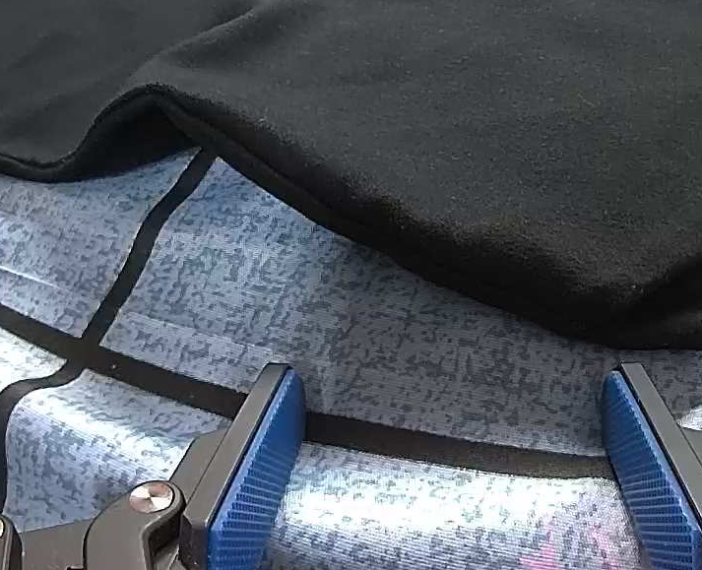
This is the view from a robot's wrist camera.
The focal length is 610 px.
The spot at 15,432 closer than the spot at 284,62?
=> yes
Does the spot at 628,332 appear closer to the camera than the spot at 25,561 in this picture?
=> no
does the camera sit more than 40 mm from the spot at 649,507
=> yes
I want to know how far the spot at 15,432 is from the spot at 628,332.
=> approx 134 mm
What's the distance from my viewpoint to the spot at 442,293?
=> It's 134 mm away.
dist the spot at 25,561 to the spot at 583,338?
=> They're about 112 mm apart.
